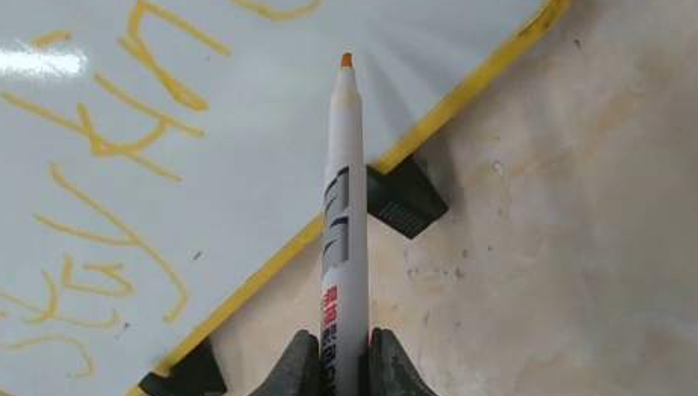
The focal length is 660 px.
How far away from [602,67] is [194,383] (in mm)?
224

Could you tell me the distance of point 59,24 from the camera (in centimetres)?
19.6

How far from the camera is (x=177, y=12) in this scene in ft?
0.623

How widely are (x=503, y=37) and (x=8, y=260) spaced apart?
213 mm

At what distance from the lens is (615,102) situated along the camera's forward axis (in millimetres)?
199

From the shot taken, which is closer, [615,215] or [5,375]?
[615,215]

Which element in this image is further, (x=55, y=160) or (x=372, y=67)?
(x=55, y=160)

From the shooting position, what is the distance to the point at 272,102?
0.206 meters

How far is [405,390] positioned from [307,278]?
184mm

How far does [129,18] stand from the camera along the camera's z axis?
0.631ft

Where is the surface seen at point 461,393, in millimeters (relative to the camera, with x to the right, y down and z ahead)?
(41, 71, 230)

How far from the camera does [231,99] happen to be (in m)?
0.207

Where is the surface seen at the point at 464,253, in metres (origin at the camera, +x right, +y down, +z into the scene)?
(0.041, 0.020, 0.232)

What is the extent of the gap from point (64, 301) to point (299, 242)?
0.115 metres

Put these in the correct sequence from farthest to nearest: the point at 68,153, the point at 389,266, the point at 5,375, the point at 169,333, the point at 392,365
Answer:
the point at 5,375
the point at 169,333
the point at 389,266
the point at 68,153
the point at 392,365

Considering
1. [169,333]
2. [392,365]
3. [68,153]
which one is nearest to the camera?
[392,365]

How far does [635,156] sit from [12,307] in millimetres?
262

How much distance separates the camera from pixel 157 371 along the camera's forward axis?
311 millimetres

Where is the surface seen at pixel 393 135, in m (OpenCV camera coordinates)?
(0.014, -0.020, 0.210)

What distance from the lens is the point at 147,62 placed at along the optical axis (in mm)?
201

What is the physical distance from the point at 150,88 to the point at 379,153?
75mm

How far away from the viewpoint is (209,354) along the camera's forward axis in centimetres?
32.0
